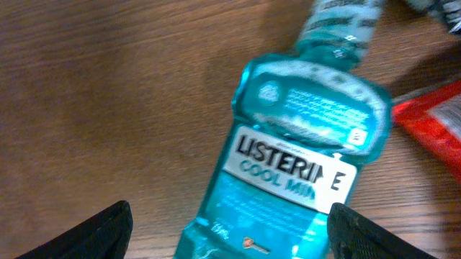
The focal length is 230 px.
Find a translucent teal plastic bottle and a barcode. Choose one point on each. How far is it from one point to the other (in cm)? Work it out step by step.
Translucent teal plastic bottle: pixel (311, 126), depth: about 10.3 cm
Barcode: pixel (445, 111), depth: about 10.4 cm
Gap across the image: about 6.1 cm
Depth gap = 10.4 - 10.3 = 0.1 cm
Straight-line distance = sqrt(gap across the image^2 + depth gap^2) = sqrt(6.1^2 + 0.1^2) = 6.1 cm
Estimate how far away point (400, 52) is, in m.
0.13
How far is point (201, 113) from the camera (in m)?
0.16
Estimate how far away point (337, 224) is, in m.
0.09
